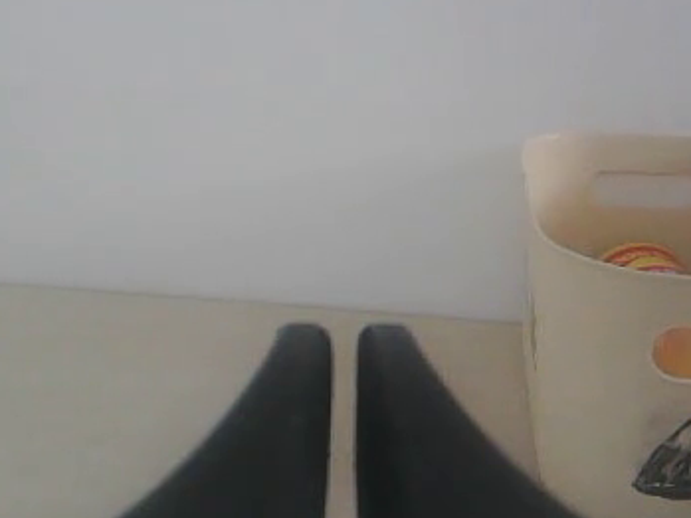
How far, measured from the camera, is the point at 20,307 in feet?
2.464

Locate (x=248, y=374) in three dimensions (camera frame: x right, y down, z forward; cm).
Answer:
(-6.3, 7.5, 64.3)

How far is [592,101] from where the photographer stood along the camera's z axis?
651mm

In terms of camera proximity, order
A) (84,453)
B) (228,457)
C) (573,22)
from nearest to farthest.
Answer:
(228,457) < (84,453) < (573,22)

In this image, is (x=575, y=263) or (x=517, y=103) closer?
(x=575, y=263)

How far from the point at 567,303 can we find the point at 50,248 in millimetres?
461

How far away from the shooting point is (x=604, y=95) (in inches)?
25.50

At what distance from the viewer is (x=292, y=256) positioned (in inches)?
29.00

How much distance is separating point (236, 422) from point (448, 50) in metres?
0.587

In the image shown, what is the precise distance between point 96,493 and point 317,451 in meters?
0.468

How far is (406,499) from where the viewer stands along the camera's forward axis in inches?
3.08

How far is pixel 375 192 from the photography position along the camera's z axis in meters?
0.704

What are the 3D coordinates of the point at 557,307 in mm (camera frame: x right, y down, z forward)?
(100, 23, 464)

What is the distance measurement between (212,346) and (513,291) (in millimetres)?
221

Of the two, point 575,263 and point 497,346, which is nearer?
point 575,263

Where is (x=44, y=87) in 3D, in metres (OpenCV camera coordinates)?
(-0.222, -0.126, 0.713)

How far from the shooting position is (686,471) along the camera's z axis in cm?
46.6

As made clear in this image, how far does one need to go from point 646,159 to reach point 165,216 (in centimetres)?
35.2

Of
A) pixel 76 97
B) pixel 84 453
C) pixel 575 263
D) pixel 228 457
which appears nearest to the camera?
pixel 228 457

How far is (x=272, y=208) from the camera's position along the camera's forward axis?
72.2cm

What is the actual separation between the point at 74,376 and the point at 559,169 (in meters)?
0.347

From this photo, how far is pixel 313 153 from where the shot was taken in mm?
699
